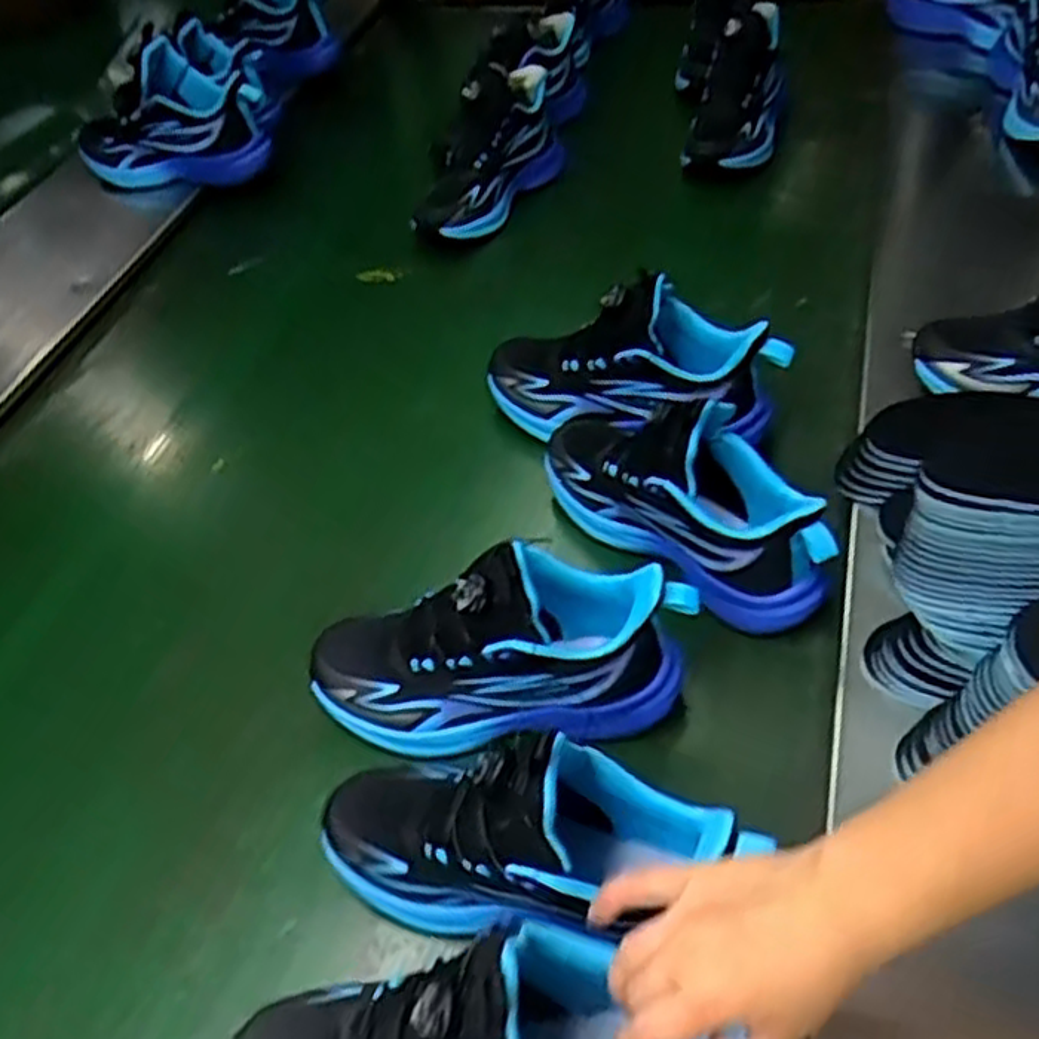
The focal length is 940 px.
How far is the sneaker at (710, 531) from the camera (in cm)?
66.7
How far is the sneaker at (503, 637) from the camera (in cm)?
59.4
